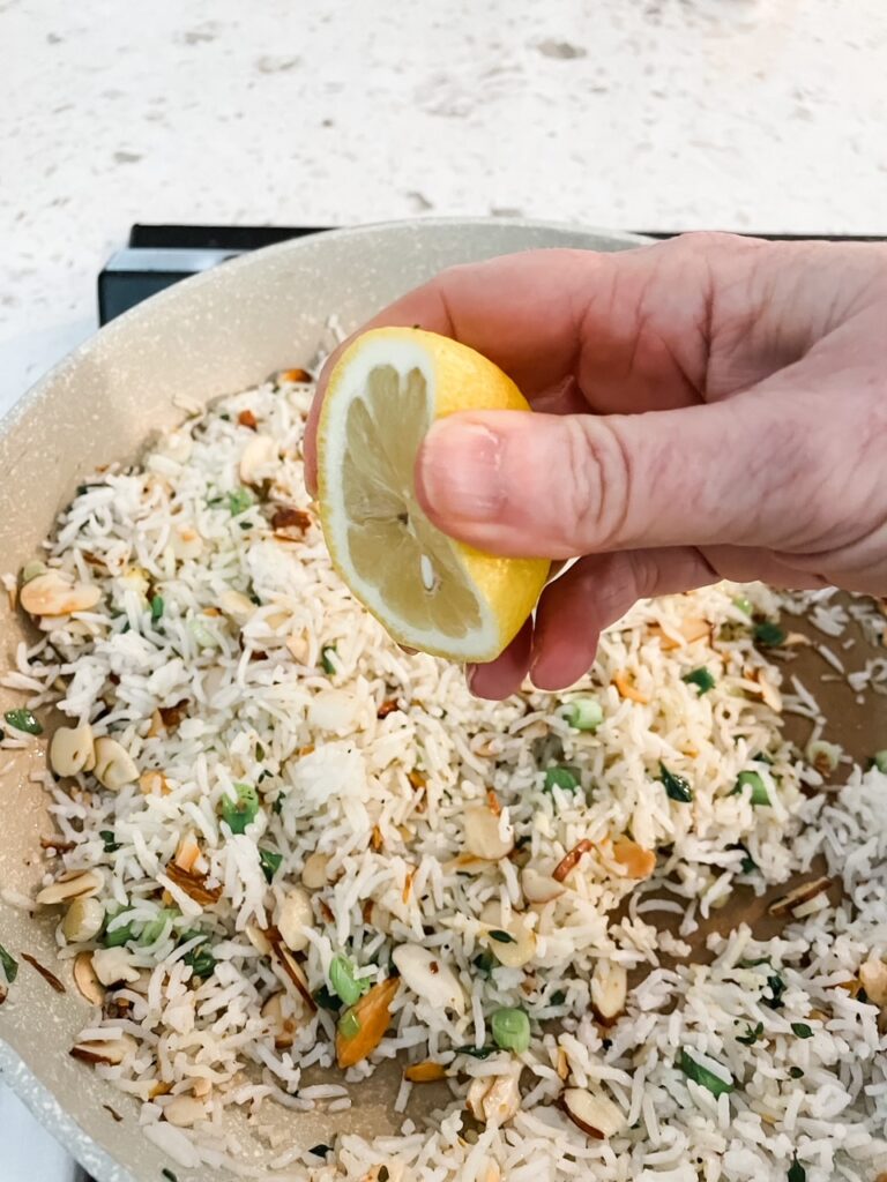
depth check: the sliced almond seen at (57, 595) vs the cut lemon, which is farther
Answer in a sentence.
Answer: The farther one is the sliced almond.
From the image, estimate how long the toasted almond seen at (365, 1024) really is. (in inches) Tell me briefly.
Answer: Best guess, 0.8 inches.
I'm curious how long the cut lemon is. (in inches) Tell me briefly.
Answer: 2.3 inches, roughly.
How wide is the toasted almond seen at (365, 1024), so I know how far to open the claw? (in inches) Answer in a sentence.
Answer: That'd be about 0.3 inches.
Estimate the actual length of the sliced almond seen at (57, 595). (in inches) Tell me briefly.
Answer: Maybe 0.7 inches.
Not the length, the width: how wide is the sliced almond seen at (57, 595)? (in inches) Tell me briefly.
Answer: Approximately 0.4 inches.
